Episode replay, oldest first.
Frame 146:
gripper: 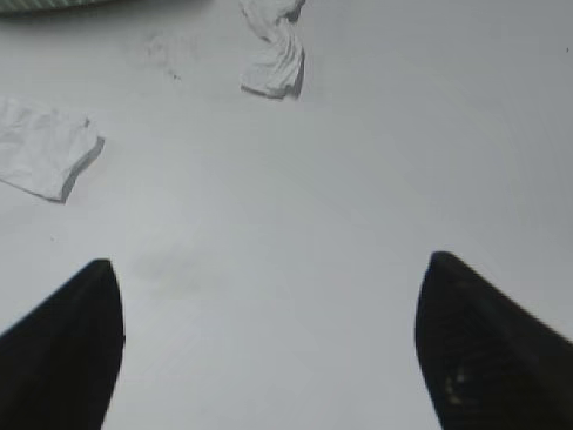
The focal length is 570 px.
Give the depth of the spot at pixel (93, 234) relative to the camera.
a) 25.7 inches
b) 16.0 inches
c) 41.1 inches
b

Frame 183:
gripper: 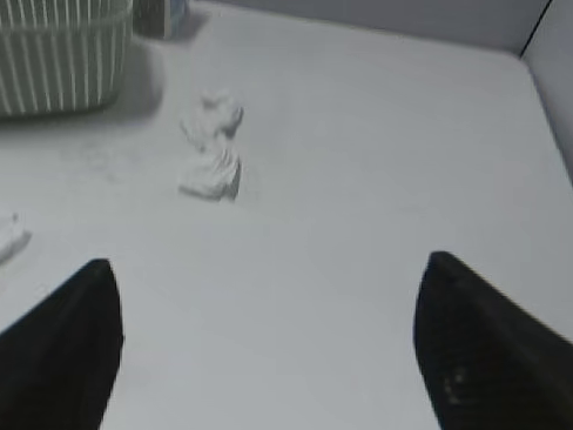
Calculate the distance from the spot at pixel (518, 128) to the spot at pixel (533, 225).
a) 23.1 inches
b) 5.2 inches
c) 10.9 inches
b

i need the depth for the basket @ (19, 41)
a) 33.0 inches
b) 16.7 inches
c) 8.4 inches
b

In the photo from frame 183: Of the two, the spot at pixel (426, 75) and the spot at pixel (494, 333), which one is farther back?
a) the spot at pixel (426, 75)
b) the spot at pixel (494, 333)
a

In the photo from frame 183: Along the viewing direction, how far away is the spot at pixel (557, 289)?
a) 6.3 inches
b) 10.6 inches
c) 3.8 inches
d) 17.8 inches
d

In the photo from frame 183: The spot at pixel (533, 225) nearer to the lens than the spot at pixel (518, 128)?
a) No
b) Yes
b

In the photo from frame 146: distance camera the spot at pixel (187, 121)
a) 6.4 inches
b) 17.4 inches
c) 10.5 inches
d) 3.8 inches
b

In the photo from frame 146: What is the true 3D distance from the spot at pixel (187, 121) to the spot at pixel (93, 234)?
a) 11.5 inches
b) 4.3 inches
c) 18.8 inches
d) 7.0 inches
b

